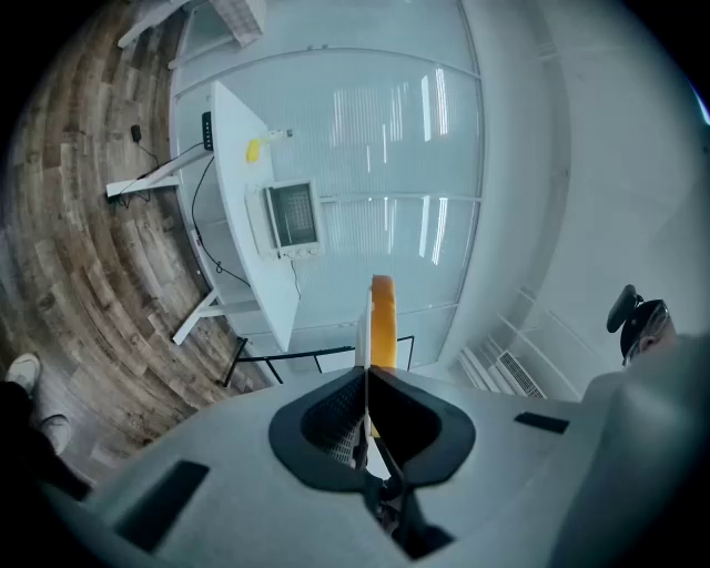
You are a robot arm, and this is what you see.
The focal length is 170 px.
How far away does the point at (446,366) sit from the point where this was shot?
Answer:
approximately 2.27 m
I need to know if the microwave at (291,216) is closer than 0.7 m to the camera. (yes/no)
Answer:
no
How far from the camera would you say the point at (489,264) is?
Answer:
approximately 1.47 m
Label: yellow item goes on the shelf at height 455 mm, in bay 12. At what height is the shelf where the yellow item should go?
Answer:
455 mm
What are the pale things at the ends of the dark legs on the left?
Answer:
A pair of shoes
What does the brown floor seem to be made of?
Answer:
Wood or wood-look planks
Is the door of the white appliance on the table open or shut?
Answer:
The appliance's door is shut.
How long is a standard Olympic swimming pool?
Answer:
A standard Olympic swimming pool is 50 metres long.
